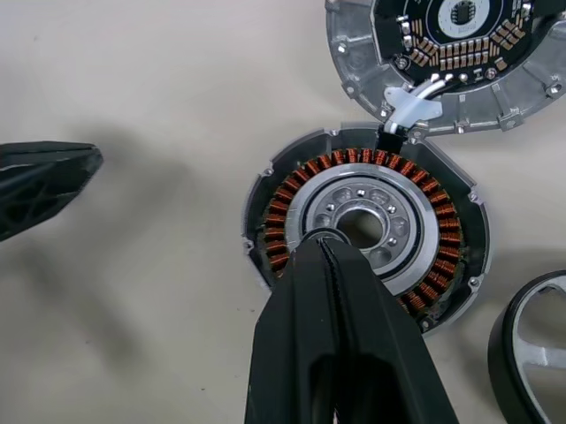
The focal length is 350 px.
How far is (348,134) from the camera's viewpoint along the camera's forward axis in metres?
0.15

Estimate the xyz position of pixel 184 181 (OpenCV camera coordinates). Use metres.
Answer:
(-0.051, -0.018, 0.183)

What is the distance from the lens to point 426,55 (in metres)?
0.13

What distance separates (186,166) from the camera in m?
0.19

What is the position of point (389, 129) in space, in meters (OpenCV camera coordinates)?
(0.045, -0.036, 0.144)

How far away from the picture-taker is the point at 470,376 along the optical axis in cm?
13.2

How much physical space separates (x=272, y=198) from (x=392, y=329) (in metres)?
0.09

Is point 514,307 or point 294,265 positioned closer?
point 294,265

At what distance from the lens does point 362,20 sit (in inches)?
4.79

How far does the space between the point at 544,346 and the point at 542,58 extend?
0.10 meters

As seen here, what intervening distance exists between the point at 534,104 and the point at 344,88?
0.07 meters

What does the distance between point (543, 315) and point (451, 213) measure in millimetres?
52

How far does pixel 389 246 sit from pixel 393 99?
5.8 cm

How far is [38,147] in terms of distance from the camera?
0.14 metres

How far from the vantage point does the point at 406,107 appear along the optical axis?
136mm

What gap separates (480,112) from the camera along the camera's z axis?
133 mm

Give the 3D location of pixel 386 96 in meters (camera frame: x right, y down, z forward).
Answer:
(0.042, -0.047, 0.136)

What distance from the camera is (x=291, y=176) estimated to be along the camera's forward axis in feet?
0.49

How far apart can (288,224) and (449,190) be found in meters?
0.07

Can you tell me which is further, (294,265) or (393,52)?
(393,52)

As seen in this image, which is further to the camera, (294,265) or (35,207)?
(35,207)
